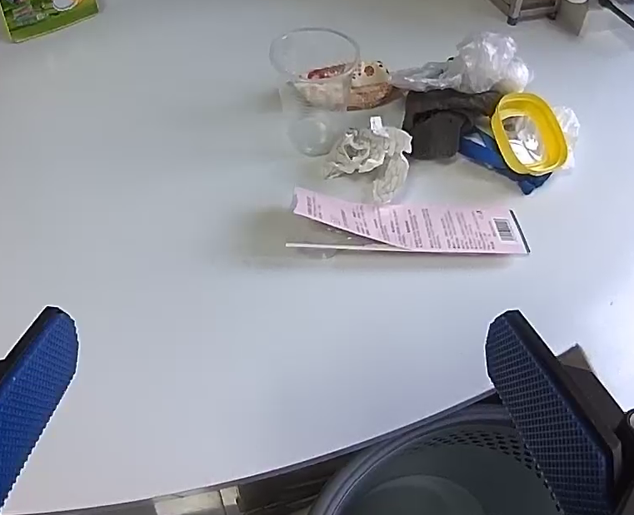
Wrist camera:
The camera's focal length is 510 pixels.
Q: What distance is the yellow lid at x=529, y=134 from the camera at?
A: 0.417m
Q: Work out how far the receipt at x=408, y=231 is from the camera's viewpoint.
A: 0.384m
Q: Which is the more distant of point x=271, y=285 and point x=307, y=429?
A: Point x=271, y=285
Q: How far back from the lens is point x=328, y=283?
A: 0.371m
